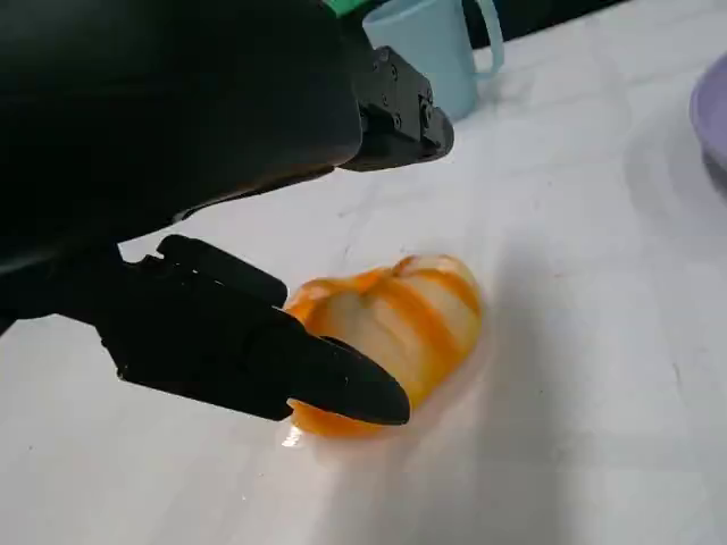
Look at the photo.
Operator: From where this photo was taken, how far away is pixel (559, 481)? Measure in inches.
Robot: 6.1 in
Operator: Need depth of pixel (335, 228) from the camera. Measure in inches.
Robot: 14.0 in
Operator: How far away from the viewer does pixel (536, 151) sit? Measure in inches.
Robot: 12.5 in
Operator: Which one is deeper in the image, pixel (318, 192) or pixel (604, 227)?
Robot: Pixel (318, 192)
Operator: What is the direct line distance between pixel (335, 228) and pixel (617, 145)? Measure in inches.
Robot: 8.0 in
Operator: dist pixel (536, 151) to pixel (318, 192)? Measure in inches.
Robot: 7.7 in
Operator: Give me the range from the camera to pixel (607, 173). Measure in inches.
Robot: 10.5 in
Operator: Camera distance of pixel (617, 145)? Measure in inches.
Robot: 11.1 in
